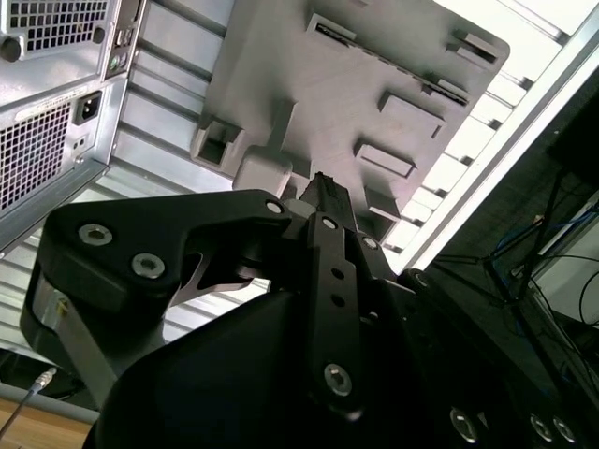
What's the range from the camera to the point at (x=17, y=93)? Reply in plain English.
Roughly 0.19 meters.
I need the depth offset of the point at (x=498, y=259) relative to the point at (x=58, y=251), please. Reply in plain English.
1.30 meters, approximately.
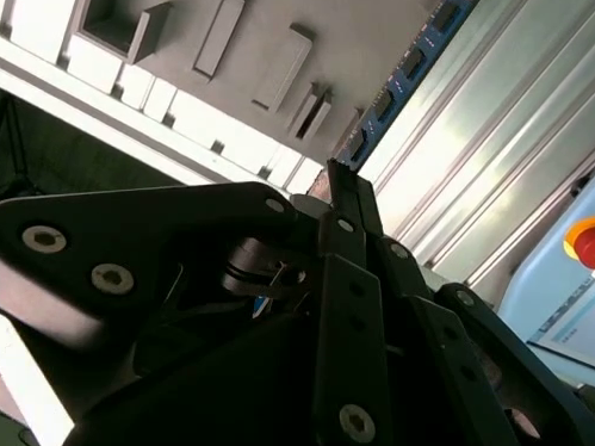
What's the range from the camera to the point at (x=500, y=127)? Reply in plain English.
Roughly 0.33 meters.
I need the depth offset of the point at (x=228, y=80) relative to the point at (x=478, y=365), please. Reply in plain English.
0.23 meters, approximately.
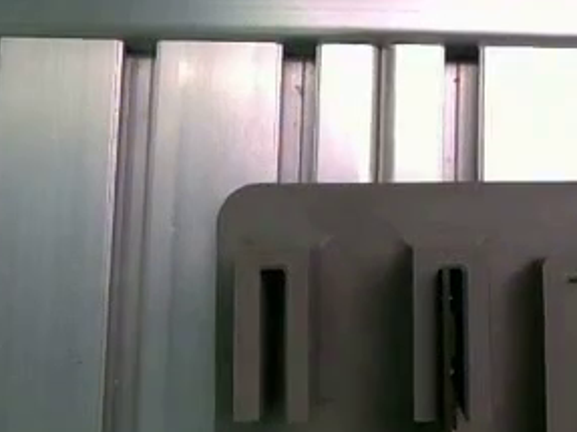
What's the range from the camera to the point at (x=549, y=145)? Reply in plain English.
Roughly 0.18 meters.
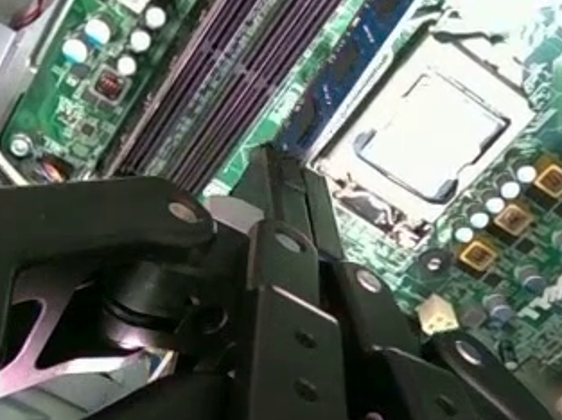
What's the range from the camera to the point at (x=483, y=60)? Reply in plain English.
Roughly 0.23 meters.
